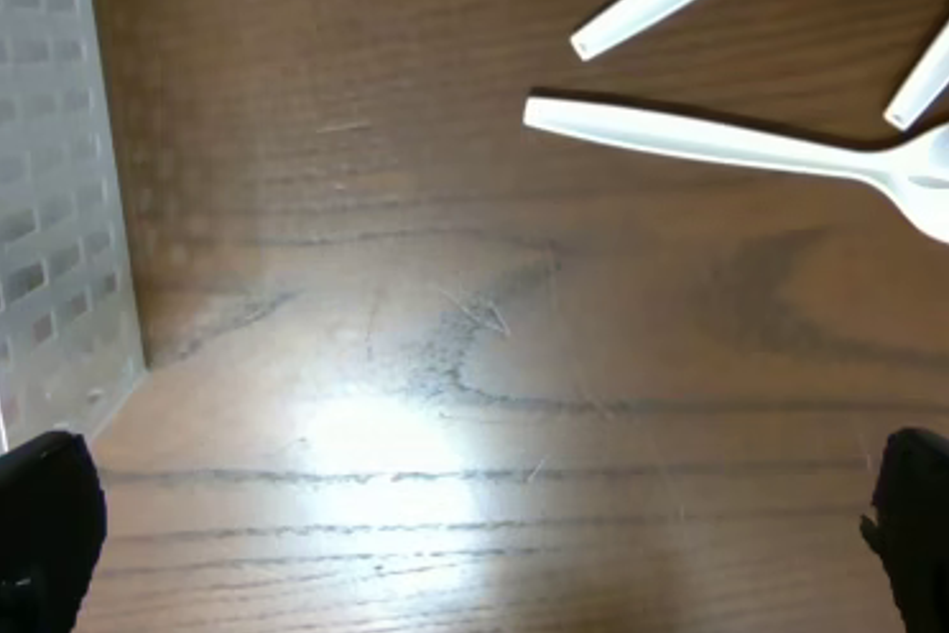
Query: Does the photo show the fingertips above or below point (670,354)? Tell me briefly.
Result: The fingertips appear below point (670,354) in the photo.
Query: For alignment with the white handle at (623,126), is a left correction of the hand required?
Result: no
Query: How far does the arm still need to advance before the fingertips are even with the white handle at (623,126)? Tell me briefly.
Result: Approx. 0.155 metres.
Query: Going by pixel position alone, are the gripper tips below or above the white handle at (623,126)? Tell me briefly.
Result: In the image, the gripper tips are below the white handle at (623,126).
